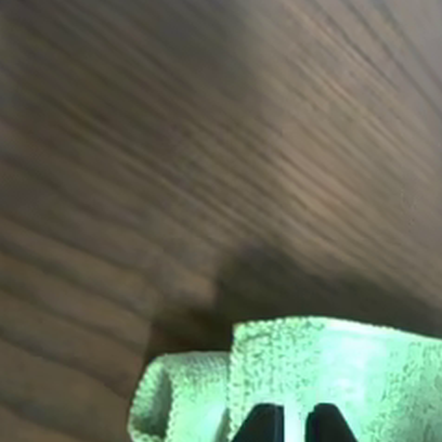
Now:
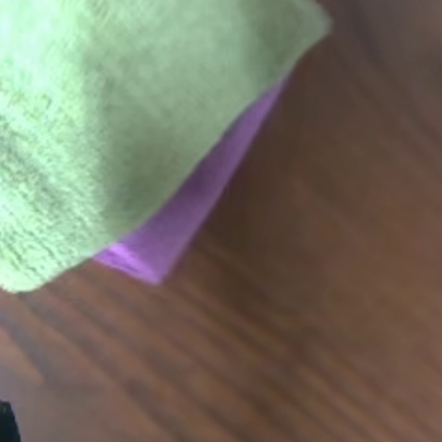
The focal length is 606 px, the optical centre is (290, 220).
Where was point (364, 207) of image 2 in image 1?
[232, 54]
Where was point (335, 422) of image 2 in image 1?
hidden
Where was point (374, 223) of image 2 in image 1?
[248, 79]
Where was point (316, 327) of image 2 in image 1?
[184, 238]
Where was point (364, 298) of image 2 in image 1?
[248, 188]
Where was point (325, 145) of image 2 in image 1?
out of view
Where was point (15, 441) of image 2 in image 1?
on the gripper
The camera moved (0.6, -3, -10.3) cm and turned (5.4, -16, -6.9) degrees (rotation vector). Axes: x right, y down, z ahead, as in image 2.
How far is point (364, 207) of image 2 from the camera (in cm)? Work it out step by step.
In image 1: (232, 54)
Lens distortion: small
Without the rotation = (232, 54) rotated by (-5.4, 16, 6.9) degrees = (419, 117)
Disparity in y = 117 - 207 = -90 px
Pixels from centre = 117 - 220 = -103 px
Depth = (focal length * move down - pixels from centre * move ahead) / disparity = (606 * (-3) - (-103) * (-10.3)) / (-90) = (-1818 - 1060.9) / (-90) = -2878.9 / (-90) = 32.0 cm
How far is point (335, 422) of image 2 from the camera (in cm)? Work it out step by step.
In image 1: hidden, so can't triangulate
Estimated depth ~ 30.6 cm
